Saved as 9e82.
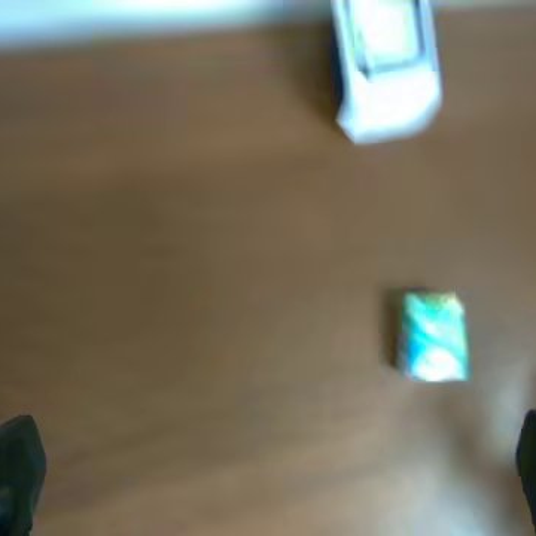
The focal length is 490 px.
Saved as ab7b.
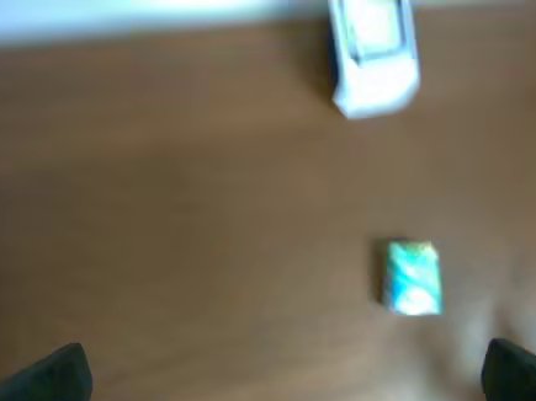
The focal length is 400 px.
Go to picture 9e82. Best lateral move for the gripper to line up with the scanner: right.
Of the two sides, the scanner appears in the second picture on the right.
